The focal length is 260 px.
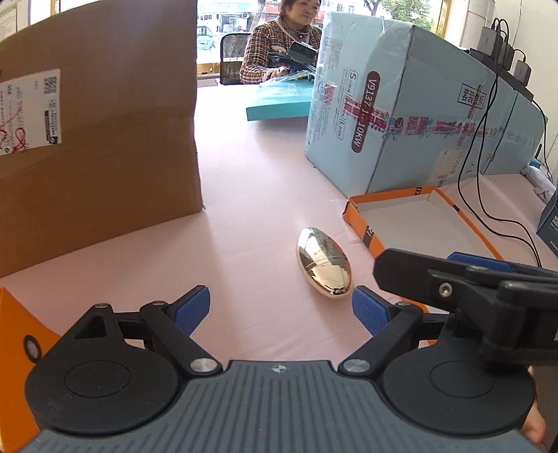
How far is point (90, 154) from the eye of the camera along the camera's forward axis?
0.211 m

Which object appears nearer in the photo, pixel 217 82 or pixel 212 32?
pixel 217 82

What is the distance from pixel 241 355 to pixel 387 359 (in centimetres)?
19.5

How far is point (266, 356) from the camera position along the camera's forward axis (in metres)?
0.227

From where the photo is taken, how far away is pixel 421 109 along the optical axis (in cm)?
29.9

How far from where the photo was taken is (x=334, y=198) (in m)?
0.412

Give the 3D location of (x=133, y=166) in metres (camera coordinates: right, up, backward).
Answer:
(-0.162, 0.067, -0.252)

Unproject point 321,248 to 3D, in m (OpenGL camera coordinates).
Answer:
(0.048, -0.025, -0.301)

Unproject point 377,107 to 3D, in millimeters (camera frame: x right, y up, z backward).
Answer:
(126, 155, -297)

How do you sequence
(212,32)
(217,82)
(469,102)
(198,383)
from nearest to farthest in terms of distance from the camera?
(198,383), (469,102), (217,82), (212,32)

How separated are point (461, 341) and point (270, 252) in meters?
0.269

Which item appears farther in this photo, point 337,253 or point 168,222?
point 168,222

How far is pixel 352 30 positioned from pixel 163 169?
31.1cm

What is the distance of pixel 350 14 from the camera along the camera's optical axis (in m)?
0.266

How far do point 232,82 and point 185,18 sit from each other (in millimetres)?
1496

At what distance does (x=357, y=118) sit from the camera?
0.329 meters

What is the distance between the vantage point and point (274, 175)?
44.1cm

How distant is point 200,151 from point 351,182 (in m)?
0.290

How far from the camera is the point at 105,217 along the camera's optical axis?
0.901 feet

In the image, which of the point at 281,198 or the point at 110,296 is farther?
the point at 281,198

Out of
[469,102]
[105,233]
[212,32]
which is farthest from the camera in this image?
[212,32]

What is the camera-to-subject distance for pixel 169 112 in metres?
0.233

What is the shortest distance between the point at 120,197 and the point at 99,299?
12.3cm
